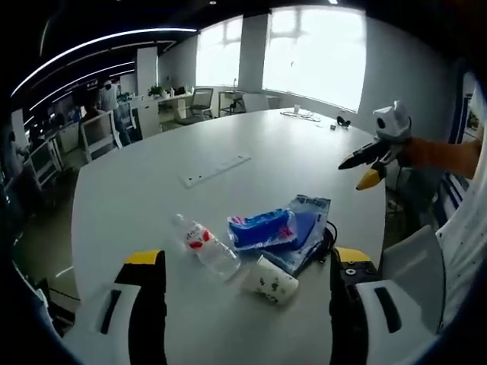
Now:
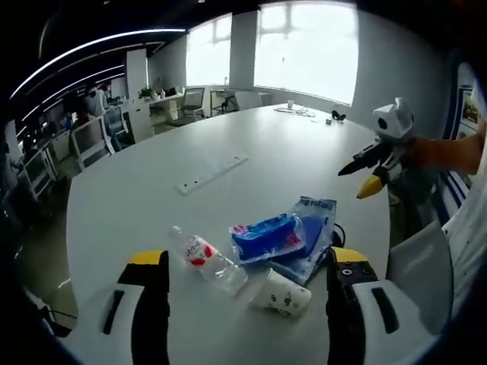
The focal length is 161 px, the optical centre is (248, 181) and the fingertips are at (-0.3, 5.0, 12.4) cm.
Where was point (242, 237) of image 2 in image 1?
[239, 227]
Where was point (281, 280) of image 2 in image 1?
[269, 265]
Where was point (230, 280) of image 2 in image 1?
[224, 264]
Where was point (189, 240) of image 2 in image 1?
[190, 225]
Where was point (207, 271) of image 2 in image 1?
[204, 255]
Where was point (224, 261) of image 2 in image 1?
[219, 246]
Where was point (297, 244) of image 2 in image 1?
[289, 236]
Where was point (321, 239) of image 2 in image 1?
[313, 234]
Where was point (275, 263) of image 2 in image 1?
[267, 252]
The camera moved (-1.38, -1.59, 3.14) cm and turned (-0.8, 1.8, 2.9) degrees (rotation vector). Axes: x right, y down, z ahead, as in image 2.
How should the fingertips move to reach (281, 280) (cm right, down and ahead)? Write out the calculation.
Same point in image 1: (269, 265)
Lens distortion: too large to triangulate
Depth by eye ≈ 19.9 cm
Right of the camera ≈ 4.8 cm
Down from the camera ≈ 14.5 cm
Offset = (right, down, depth) − fingertips = (4.8, 14.5, 19.9) − (-0.3, 5.0, 12.4) = (5.1, 9.5, 7.5) cm
Between the fingers? no
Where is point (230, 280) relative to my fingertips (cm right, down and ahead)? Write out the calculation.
Same point in image 1: (224, 264)
Lens distortion: too large to triangulate
Depth by eye ≈ 22.1 cm
Right of the camera ≈ -2.9 cm
Down from the camera ≈ 15.9 cm
Offset = (right, down, depth) − fingertips = (-2.9, 15.9, 22.1) − (-0.3, 5.0, 12.4) = (-2.6, 10.9, 9.7) cm
Between the fingers? no
